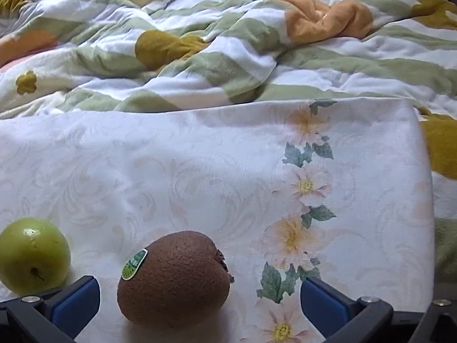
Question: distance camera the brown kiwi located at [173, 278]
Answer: 0.160m.

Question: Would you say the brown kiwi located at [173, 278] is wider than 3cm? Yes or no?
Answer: Yes.

